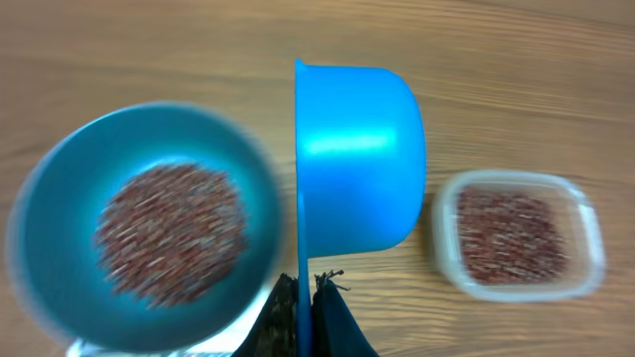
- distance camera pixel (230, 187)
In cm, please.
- Approx. 28.0 cm.
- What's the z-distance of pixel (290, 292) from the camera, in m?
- Approx. 0.078 m.
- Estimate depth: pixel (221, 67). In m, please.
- Approx. 0.358 m.
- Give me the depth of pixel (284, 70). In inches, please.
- Approx. 14.6 in.
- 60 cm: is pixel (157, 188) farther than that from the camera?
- No.
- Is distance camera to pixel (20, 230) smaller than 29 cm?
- Yes.
